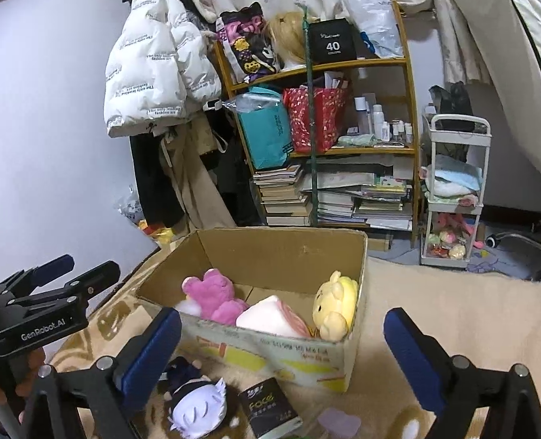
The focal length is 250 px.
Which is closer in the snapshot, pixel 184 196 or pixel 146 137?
pixel 146 137

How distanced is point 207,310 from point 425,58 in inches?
46.07

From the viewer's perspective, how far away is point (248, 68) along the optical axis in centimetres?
84.0

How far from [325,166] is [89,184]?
3.617 feet

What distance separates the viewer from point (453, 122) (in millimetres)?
524

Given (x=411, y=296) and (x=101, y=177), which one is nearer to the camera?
(x=411, y=296)

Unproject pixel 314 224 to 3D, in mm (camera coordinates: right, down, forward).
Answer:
(183, 21, 1023)

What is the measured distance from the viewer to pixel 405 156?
0.829m

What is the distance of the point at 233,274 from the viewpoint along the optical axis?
0.385 meters

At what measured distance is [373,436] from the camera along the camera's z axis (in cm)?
15.7

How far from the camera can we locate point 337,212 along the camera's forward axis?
3.370ft

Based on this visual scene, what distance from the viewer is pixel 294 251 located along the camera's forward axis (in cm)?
31.4

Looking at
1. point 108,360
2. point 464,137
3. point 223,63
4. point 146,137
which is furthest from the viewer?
point 146,137

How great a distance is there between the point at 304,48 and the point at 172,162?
2.304 feet

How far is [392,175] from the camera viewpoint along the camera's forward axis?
0.915 meters

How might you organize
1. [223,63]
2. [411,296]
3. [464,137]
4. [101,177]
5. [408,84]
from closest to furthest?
[411,296], [464,137], [408,84], [223,63], [101,177]

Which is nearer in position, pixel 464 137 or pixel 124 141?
pixel 464 137

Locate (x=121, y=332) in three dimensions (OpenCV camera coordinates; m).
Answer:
(-0.274, 0.198, 0.359)

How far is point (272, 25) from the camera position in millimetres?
753

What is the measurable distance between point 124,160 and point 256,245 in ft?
3.675

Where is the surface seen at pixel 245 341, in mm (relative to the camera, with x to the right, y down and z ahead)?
(-23, 107, 201)

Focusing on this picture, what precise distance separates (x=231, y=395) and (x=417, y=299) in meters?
0.271

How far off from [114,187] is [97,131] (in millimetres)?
311
